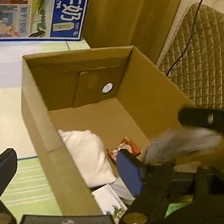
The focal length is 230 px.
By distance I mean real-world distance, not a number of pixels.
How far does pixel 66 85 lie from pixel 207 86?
556 millimetres

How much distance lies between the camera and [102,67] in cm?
40.8

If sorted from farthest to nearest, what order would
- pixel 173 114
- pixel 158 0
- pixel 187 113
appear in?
pixel 158 0 → pixel 173 114 → pixel 187 113

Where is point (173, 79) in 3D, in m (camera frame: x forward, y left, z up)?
(0.885, -0.246, 0.124)

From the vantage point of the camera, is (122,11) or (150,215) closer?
(150,215)

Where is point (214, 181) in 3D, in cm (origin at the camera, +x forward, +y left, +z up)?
(9.3, -4.7, -3.1)

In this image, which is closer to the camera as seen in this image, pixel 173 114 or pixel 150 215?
pixel 150 215

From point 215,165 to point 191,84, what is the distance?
55.2 cm

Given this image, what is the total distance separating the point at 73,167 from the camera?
0.208 m

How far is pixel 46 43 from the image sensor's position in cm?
59.4

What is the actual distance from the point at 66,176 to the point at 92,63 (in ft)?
0.713

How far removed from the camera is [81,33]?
2.059ft

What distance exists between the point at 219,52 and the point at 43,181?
676 millimetres

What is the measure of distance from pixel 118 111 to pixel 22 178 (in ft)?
0.778

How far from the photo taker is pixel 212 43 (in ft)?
2.385

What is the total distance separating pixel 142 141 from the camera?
1.440 feet

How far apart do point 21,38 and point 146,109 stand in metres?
0.381

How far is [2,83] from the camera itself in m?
0.439

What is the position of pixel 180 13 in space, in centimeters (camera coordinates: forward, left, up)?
(88.3, -30.2, 40.1)

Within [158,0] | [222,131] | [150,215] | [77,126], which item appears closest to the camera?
[150,215]

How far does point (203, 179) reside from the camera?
0.089 m

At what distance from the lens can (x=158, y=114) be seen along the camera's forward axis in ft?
1.345
